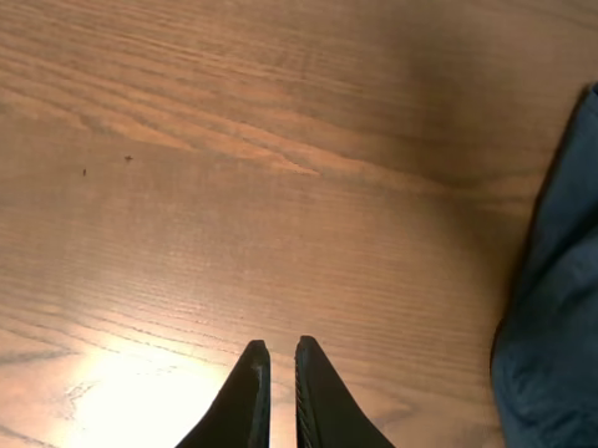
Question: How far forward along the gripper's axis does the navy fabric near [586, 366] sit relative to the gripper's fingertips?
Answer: 17.7 centimeters

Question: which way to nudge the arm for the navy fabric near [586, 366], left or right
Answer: Right

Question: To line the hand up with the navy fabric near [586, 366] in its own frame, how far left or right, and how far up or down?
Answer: Right 24.8 centimeters, down 17.1 centimeters

